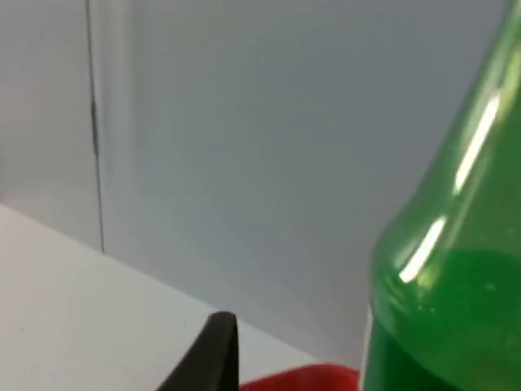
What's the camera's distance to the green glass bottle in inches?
10.1 in

